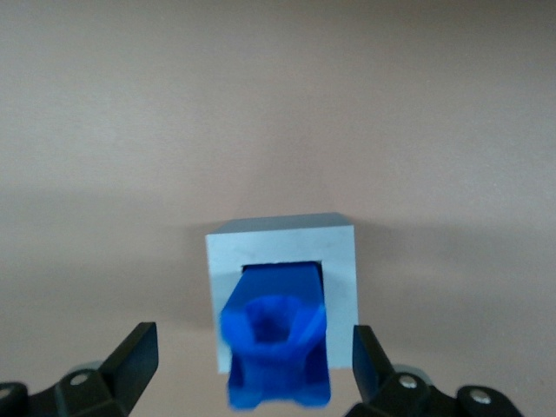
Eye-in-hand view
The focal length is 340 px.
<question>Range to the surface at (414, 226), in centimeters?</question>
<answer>28.1 cm.</answer>
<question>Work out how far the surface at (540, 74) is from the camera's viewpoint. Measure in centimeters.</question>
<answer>26.6 cm.</answer>
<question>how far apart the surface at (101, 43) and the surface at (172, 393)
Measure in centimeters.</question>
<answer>31.1 cm.</answer>
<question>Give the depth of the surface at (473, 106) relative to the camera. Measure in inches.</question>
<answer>10.6 in.</answer>
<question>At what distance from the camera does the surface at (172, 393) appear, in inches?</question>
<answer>11.9 in.</answer>
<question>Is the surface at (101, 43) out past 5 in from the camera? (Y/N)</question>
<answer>Y.</answer>
